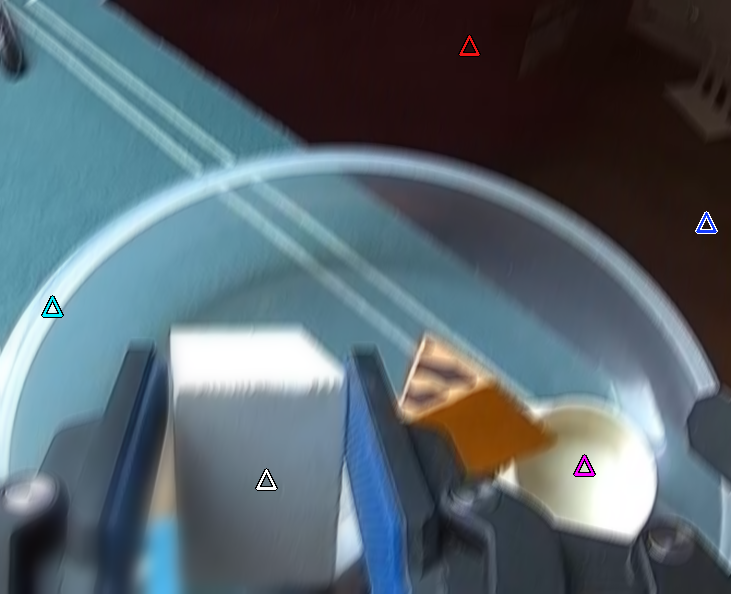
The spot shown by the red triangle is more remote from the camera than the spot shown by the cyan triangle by twenty-seven inches.
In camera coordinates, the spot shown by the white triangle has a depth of four inches.
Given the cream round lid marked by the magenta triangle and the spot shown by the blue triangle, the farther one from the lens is the spot shown by the blue triangle.
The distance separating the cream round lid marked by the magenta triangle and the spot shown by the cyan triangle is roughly seven inches.
